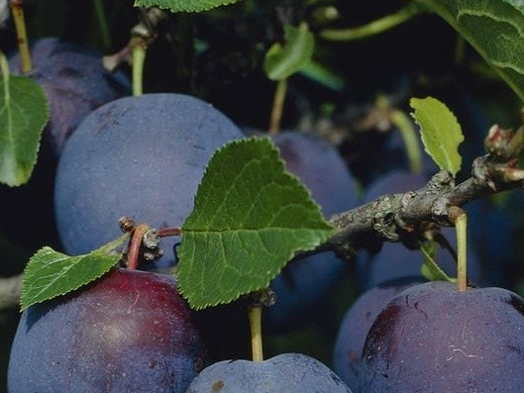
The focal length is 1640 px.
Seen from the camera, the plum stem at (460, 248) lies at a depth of 32 centimetres.
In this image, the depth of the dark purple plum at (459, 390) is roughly 31 centimetres.
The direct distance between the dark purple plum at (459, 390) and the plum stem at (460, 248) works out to 3 centimetres.
